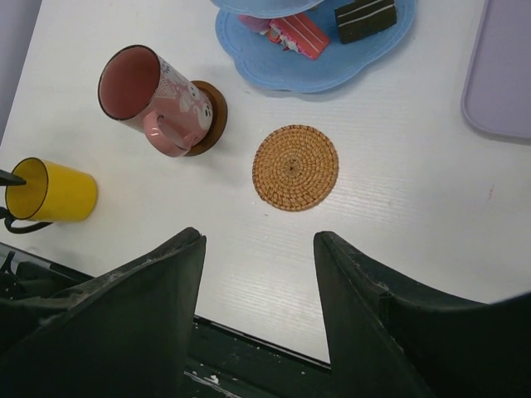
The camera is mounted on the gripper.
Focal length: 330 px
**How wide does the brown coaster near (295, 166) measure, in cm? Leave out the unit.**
10.5

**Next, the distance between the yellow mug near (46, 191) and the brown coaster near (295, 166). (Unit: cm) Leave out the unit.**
32.8

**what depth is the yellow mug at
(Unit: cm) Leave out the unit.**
42.6

